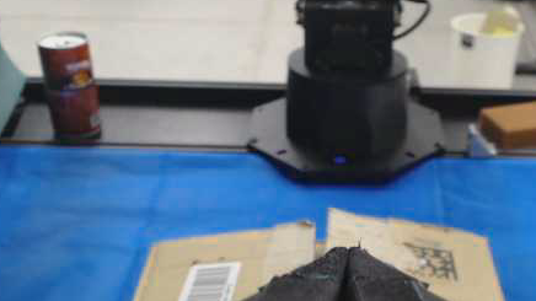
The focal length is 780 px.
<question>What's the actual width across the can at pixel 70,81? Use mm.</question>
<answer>Looks like 51 millimetres.</answer>
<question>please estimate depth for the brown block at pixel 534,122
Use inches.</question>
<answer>32.4 inches.</answer>
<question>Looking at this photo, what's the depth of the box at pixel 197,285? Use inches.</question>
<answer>17.1 inches.</answer>
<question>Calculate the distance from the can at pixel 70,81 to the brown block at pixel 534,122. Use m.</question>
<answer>It comes to 0.486 metres.</answer>
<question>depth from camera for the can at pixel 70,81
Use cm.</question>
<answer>Looks like 81.3 centimetres.</answer>
